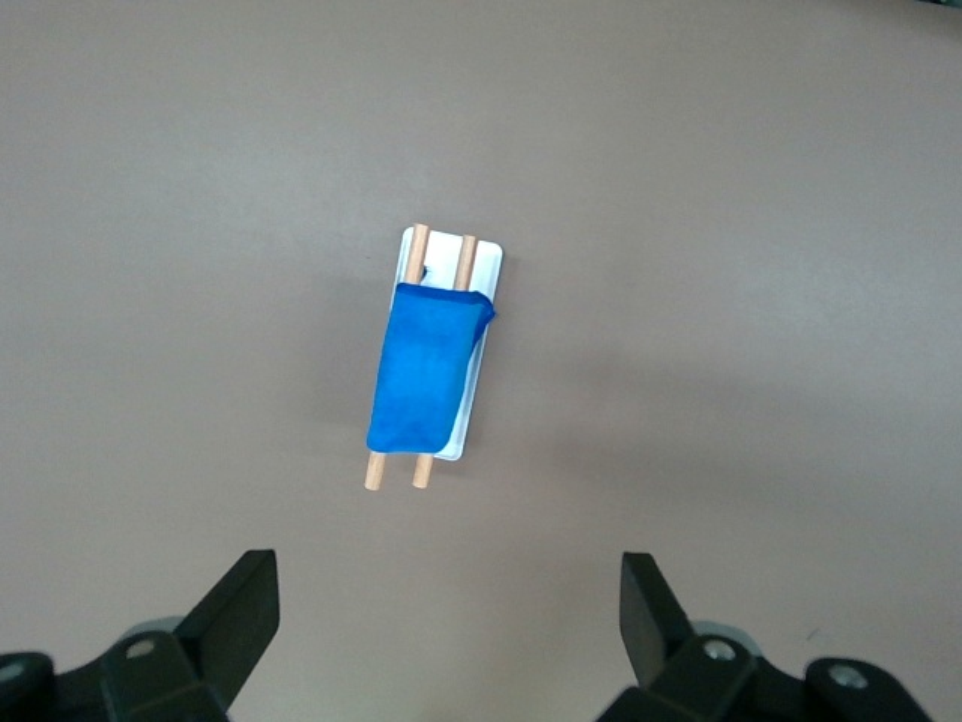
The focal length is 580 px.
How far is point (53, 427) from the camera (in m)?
0.659
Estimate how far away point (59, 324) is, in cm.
64.3
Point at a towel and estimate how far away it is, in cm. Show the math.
Location: (436, 324)
Opposite edges: (412, 451), (447, 291)
Size in pixels = √((447 - 412)² + (451 - 291)²) = 164 px
Actual size ≈ 14.8 cm
Depth = focal length · actual size / size in pixels = 580 · 14.8 / 164 = 52.3 cm
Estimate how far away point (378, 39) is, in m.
0.597
